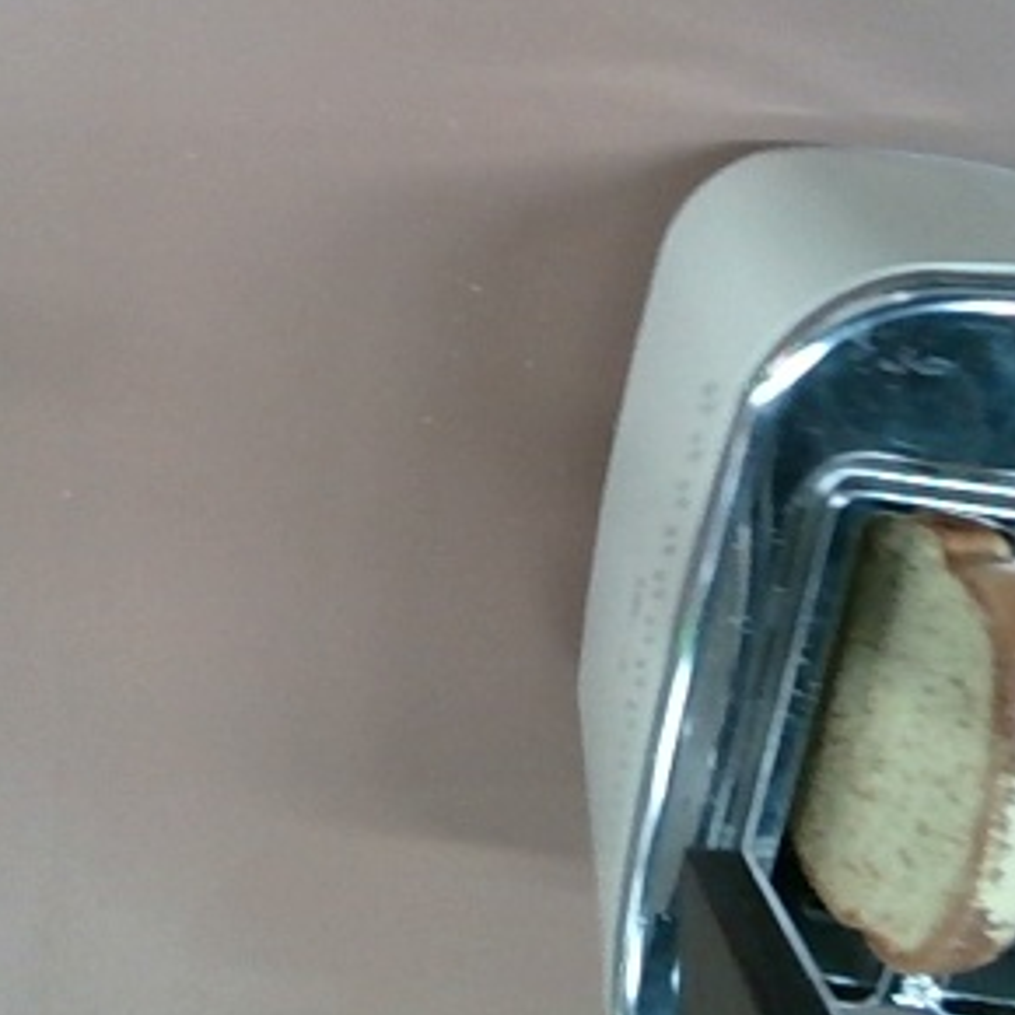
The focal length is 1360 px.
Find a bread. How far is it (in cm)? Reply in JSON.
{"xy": [939, 771], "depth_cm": 29.4}
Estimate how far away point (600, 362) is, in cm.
48.3
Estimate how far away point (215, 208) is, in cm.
47.4
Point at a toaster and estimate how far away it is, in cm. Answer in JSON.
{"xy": [883, 327], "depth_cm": 29.0}
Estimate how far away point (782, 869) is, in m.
0.360
